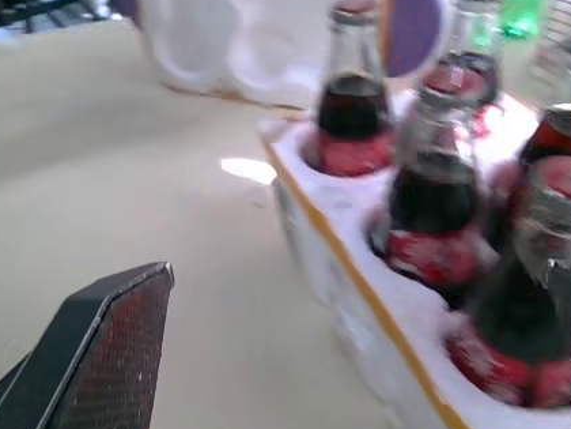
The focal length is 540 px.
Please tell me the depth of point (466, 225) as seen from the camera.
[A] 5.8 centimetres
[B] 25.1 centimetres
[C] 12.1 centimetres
[B]
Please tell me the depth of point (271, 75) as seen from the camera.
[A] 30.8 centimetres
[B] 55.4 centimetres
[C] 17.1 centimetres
[B]
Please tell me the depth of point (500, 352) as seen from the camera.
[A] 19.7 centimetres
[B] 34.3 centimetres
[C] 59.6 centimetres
[A]
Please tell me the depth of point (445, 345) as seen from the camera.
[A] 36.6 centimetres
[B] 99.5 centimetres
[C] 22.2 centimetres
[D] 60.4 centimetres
[C]
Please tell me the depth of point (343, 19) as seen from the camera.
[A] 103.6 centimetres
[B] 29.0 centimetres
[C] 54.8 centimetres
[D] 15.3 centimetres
[B]
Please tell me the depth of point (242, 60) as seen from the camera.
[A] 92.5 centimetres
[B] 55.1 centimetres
[B]
